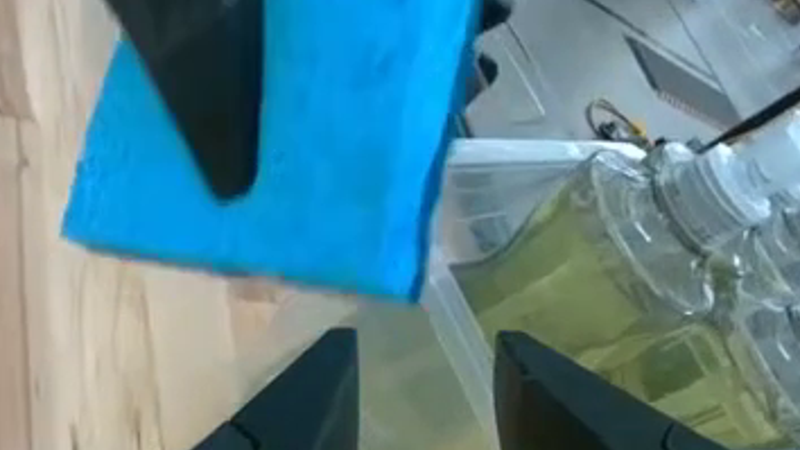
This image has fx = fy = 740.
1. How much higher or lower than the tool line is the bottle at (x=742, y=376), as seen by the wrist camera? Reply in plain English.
I'd say 8.0 centimeters down.
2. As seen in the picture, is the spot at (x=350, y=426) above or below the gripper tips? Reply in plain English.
In the picture, the spot at (x=350, y=426) is below the gripper tips.
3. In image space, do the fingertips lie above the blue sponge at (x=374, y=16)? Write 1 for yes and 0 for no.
0.
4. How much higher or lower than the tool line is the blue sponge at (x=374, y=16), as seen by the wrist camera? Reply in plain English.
I'd say 4.5 centimeters up.
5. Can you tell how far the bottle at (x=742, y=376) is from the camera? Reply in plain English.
I'd estimate 25.5 centimeters.
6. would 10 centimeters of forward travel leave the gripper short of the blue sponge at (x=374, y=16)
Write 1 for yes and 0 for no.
0
